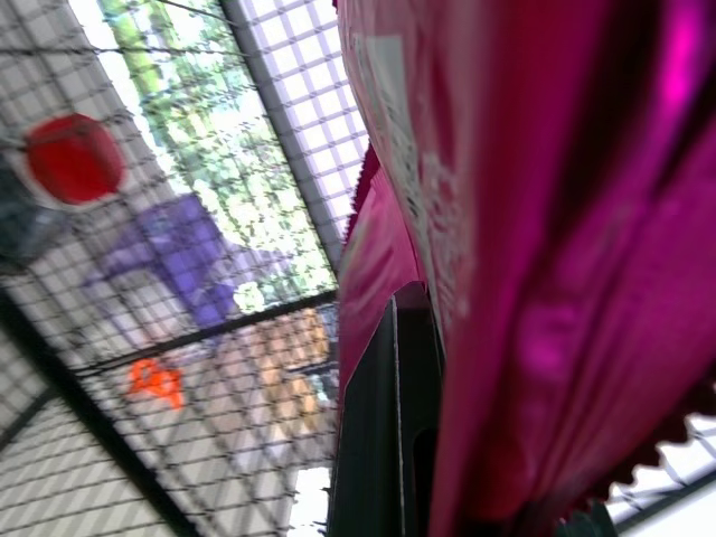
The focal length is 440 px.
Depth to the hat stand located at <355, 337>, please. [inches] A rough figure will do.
not visible
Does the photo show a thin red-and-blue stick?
no
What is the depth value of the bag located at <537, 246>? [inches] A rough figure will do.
2
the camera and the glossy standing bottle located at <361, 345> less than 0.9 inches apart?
not in view
